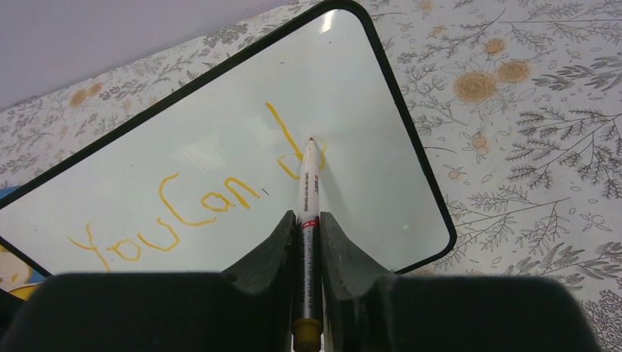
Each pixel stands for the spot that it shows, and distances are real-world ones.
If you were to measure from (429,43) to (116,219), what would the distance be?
369mm

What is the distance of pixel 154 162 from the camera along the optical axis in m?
0.211

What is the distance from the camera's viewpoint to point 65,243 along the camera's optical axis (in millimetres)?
239

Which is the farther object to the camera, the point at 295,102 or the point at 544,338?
the point at 295,102

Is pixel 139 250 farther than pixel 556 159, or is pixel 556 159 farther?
pixel 556 159

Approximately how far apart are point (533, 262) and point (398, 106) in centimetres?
18.8

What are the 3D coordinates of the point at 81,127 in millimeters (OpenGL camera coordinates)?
(-393, 84, -551)

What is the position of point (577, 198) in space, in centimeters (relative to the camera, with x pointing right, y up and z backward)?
(22.8, -1.9, -27.4)

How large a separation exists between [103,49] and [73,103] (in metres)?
0.120

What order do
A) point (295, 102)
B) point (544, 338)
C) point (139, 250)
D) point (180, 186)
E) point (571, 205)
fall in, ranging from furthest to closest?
point (571, 205)
point (139, 250)
point (180, 186)
point (295, 102)
point (544, 338)

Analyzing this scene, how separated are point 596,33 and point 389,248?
12.05 inches

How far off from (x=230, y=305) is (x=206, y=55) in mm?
537

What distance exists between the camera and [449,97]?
34.8 centimetres

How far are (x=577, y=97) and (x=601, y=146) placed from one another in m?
0.053

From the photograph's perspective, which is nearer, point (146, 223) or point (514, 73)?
point (146, 223)

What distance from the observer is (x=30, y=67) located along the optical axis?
1.887ft

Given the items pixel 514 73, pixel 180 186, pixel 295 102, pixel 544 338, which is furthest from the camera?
pixel 514 73

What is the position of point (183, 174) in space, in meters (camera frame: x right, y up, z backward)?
(-0.085, 0.001, -0.217)

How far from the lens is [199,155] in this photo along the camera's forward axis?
0.211m

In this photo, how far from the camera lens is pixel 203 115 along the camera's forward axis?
0.652 feet

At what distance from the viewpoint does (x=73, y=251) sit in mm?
242

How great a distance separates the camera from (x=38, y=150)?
1.861ft

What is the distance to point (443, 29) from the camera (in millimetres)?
383
